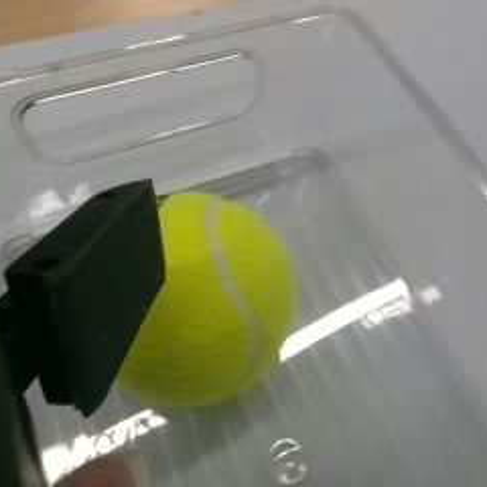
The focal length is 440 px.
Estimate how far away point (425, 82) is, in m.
0.26
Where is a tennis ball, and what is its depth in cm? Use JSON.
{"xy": [216, 325], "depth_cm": 13.2}
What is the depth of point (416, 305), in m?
0.18
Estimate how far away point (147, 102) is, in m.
0.22
